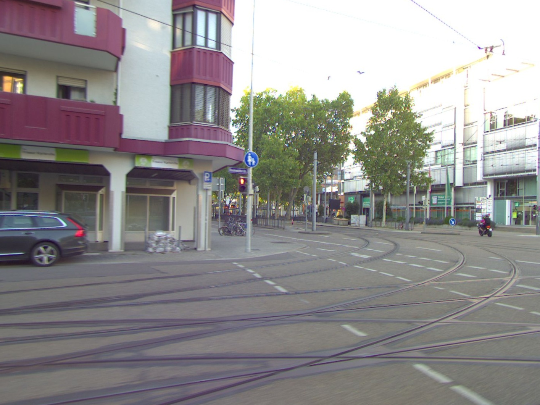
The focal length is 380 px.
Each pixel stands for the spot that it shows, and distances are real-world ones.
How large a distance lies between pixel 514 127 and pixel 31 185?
5924 cm

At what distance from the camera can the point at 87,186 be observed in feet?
52.2

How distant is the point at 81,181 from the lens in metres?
15.9

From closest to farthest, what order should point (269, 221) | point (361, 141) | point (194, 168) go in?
1. point (194, 168)
2. point (269, 221)
3. point (361, 141)

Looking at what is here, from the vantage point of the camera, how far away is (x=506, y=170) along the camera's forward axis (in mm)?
55638

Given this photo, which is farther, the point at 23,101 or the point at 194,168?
the point at 194,168

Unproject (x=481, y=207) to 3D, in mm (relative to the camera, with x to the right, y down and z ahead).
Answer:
(27625, 603, 51347)

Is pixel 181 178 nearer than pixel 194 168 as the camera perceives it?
No

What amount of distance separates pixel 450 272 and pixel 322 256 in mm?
3956

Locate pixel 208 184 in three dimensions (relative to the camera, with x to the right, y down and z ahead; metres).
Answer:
(-2.42, -0.65, 14.52)

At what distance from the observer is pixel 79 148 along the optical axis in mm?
12309

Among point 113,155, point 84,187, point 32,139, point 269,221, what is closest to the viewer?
point 32,139

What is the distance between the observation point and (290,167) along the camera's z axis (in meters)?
38.7

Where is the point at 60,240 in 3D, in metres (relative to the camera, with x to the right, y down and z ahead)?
(-5.80, 1.00, 10.01)

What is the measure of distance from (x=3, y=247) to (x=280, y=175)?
2965 cm

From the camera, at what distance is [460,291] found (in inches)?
306

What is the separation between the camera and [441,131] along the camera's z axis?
66.7 m

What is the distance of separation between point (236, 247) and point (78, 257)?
19.3 ft

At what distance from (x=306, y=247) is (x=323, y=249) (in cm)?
100

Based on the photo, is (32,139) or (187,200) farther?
(187,200)

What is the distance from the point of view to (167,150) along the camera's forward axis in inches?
522

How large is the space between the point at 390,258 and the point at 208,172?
7.21m

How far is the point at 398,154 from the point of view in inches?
1714
